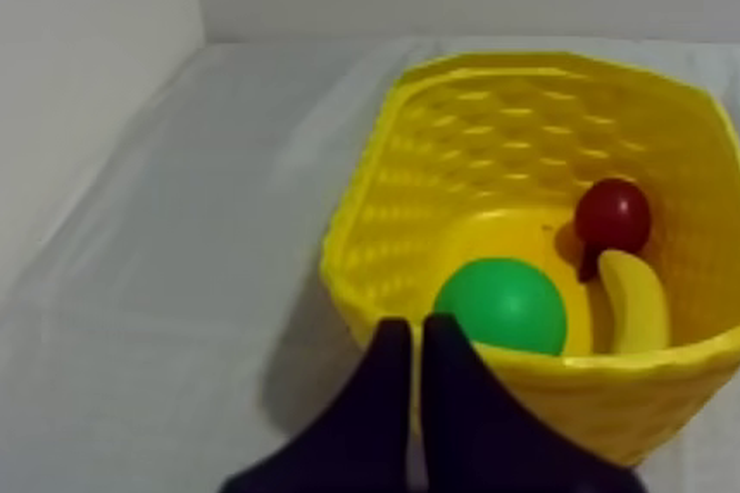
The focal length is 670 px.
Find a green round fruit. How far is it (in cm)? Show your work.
Pixel: (506, 305)
Edges: (440, 290), (565, 314)
Size in pixels = √((565 - 440)² + (314 - 290)²) = 127 px
Actual size ≈ 6.4 cm
Distance = focal length × actual size / size in pixels = 670 × 6.4 / 127 = 33.8 cm
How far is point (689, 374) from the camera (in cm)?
20.9
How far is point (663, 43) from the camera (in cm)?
61.7
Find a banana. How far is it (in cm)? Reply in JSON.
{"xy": [635, 302], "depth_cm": 33.6}
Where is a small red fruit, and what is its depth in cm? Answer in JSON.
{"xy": [613, 214], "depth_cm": 37.5}
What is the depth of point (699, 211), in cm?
33.6
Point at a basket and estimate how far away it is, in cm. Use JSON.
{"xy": [563, 71], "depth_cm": 39.1}
